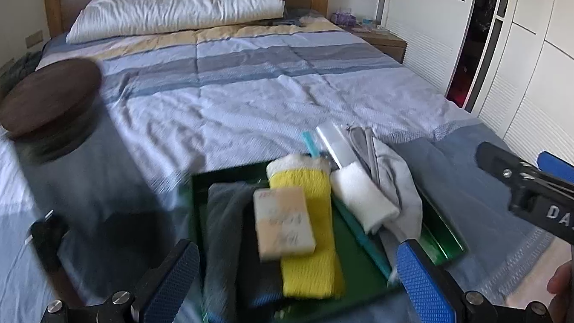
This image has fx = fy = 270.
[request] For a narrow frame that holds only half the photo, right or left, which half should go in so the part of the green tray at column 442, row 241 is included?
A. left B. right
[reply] B
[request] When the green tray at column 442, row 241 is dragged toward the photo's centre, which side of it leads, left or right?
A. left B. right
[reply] A
